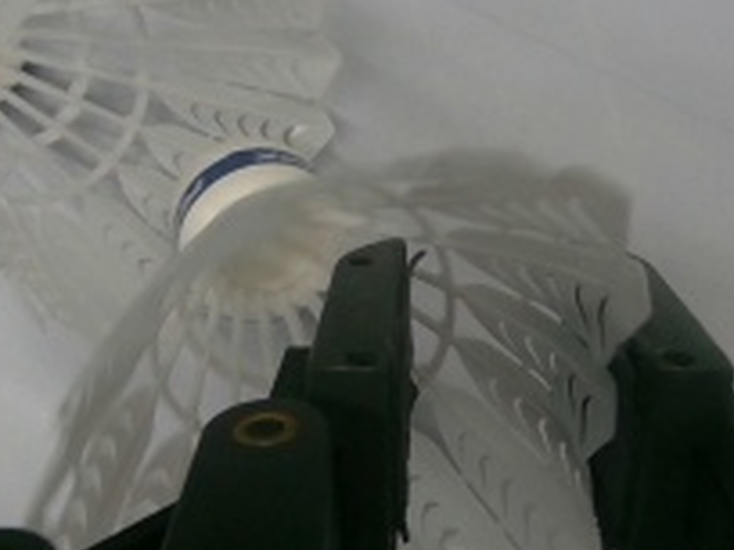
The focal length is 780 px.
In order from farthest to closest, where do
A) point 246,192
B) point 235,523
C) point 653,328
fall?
point 246,192, point 653,328, point 235,523

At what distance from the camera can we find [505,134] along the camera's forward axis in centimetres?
14.0

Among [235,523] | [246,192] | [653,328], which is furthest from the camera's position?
[246,192]

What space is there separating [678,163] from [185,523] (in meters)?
0.11

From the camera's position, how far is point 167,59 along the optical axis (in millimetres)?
124

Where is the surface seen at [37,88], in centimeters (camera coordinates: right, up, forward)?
(-4.7, 2.7, 11.5)

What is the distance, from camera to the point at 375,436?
0.245ft

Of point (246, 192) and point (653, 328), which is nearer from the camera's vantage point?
point (653, 328)

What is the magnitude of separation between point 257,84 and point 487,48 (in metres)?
0.04

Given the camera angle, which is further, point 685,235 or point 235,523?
point 685,235

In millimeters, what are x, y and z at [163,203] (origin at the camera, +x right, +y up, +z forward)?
(-30, 11, 117)

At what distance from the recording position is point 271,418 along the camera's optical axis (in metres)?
0.07

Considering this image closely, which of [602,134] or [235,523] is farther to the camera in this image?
[602,134]

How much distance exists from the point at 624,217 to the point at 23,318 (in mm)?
105

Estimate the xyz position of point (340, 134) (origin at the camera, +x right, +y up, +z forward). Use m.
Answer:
(-0.004, 0.024, 0.137)

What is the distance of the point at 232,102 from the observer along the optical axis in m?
0.13

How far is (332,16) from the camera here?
5.83 inches

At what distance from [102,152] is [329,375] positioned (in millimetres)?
61

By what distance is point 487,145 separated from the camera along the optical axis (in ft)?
0.46

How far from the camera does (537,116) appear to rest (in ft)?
0.46

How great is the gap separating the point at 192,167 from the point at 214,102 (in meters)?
0.01

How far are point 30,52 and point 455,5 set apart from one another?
7.4cm

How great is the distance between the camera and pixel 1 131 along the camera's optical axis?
115 millimetres
